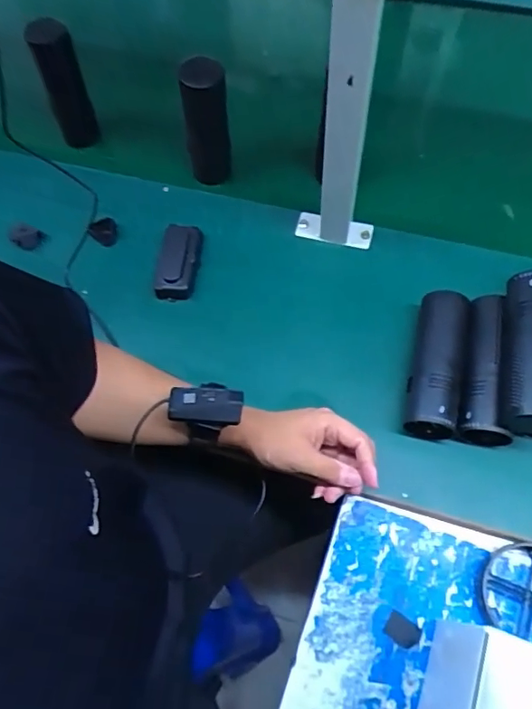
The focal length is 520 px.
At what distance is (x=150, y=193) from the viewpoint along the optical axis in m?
0.74

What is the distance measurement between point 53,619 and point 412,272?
0.53 metres

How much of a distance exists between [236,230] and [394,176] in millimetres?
264

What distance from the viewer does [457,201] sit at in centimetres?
83.4

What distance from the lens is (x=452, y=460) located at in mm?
581

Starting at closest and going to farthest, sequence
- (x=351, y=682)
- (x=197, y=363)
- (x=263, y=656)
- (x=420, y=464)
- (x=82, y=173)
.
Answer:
(x=351, y=682) < (x=420, y=464) < (x=197, y=363) < (x=82, y=173) < (x=263, y=656)

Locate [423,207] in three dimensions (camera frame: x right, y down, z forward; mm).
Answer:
(255, -237, 841)

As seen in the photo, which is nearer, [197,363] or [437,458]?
[437,458]

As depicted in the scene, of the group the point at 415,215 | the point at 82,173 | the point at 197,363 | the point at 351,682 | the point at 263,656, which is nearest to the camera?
the point at 351,682

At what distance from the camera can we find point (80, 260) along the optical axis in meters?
0.73

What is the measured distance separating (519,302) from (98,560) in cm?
45.6

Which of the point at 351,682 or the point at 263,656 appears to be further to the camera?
the point at 263,656

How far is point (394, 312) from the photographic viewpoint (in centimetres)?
65.2

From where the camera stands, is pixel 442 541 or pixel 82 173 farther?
pixel 82 173

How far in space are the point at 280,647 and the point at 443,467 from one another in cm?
78.5

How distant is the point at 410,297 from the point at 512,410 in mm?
204

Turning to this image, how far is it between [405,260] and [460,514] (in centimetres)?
30.8

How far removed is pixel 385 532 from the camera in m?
0.56

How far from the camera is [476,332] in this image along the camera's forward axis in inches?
22.74

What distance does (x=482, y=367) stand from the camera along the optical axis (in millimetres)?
557

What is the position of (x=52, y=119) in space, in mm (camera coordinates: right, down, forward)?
(-311, -342, 758)

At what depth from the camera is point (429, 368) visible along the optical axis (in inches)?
21.98

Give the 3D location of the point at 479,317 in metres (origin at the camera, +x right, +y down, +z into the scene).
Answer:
(0.239, -0.041, 0.585)
